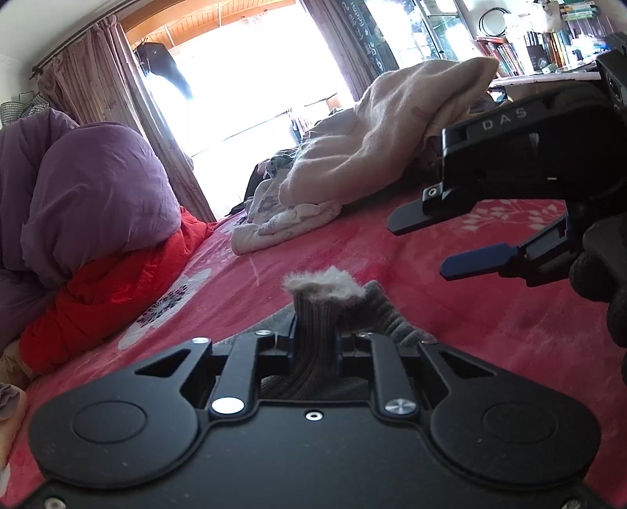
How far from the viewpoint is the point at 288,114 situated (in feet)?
10.42

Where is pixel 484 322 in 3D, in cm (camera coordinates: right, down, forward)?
(12.4, 5.1, 18.5)

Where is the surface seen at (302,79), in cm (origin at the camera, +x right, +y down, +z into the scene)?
(-15.2, -203.1, 297.6)

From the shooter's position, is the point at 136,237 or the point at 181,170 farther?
the point at 181,170

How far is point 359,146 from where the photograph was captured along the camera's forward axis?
49.8 cm

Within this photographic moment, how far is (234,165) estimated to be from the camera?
3.16 m

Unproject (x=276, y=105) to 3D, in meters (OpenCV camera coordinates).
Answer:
(-0.451, -1.719, 3.060)

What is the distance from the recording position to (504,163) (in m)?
0.10

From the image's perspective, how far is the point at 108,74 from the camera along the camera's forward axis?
57.25 inches

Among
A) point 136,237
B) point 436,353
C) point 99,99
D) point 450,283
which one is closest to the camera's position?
point 436,353

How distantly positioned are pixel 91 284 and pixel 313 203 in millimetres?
488

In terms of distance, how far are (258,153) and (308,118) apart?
29.57 inches

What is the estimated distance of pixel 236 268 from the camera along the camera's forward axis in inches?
18.70

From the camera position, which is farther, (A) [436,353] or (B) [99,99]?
(B) [99,99]

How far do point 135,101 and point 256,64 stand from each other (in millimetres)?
1668

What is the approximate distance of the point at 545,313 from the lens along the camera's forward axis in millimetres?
160

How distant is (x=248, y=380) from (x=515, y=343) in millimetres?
176

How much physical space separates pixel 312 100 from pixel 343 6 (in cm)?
148.7

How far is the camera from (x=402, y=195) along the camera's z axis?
0.45 metres

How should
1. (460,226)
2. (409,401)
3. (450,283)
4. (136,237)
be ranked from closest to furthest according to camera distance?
(409,401), (450,283), (460,226), (136,237)

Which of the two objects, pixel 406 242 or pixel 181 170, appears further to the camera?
pixel 181 170

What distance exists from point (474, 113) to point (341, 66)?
2.01 metres

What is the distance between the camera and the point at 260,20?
8.506 ft
